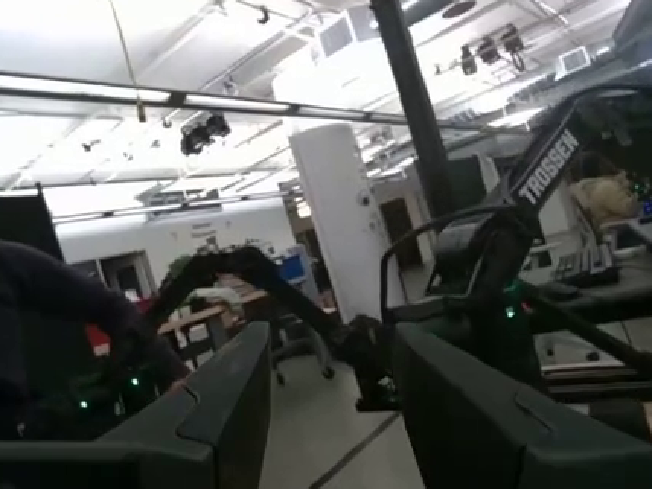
Q: Along the camera's viewing axis, how much farther is the point at column 291, row 476 than the point at column 43, row 83?
A: 36 cm
Q: Camera distance of the point at column 332, row 454?
A: 282 cm
Q: Where along the depth axis is the point at column 375, row 422, counting from the camera?
A: 317 cm
Q: Camera-to-point at column 302, row 373 range?
A: 480 cm
Q: How far is it from the point at column 332, row 454 over to the point at column 154, row 418?
A: 300 cm
Q: I'd like the distance from the camera to the point at column 154, row 418.
A: 6 cm
